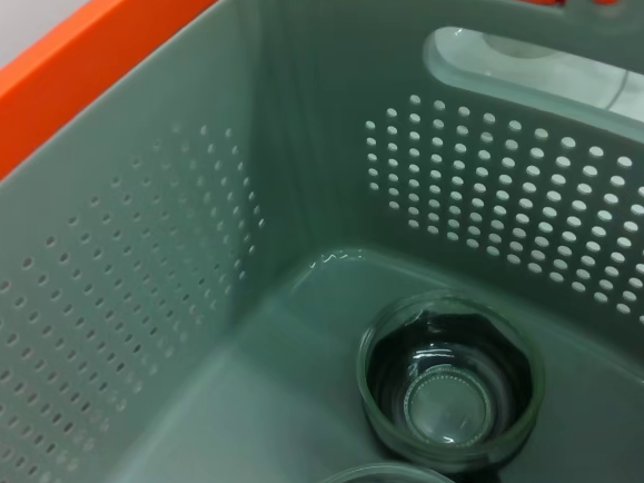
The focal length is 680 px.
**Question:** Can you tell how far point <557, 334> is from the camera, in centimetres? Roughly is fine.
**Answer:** Depth: 32 cm.

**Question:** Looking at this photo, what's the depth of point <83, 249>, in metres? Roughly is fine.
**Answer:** 0.24 m, roughly.

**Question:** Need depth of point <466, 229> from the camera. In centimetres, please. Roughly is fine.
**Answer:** I'd estimate 31 cm.

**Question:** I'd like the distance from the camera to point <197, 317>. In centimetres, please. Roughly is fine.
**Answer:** Point <197, 317> sits about 31 cm away.

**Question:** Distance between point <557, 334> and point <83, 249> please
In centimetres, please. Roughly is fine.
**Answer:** roughly 22 cm

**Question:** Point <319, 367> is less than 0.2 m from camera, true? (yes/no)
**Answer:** no

